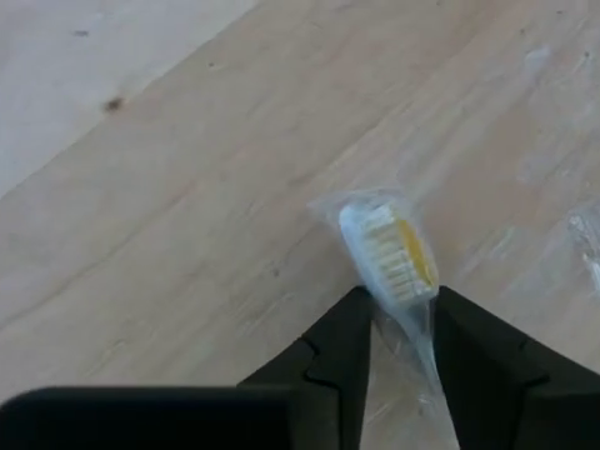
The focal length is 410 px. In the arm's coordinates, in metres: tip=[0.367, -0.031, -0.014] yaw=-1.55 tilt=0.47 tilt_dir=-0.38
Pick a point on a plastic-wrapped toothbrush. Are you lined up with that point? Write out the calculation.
Plastic-wrapped toothbrush: at (386, 250)
Where the gripper would land: (396, 299)
Error right in the image ≈ -0.007 m
Error up in the image ≈ 0.013 m
Image right, in the arm's axes = (cos(yaw), sin(yaw)) = (cos(-1.55), sin(-1.55)) = (0.021, -1.000)
Image up, in the arm's axes = (-sin(yaw), cos(yaw)) = (1.000, 0.021)
Move = error right * image right + error up * image up = -0.007 * (0.021, -1.000) + 0.013 * (1.000, 0.021) = (0.013, 0.007) m
New position = tip + move = (0.367, -0.031) + (0.013, 0.007) = (0.380, -0.024) m
Distance to move = sqrt(0.013^2 + 0.007^2) = 0.015 m
Lined up (within 0.02 m)? 0.015 < 0.02, so yes
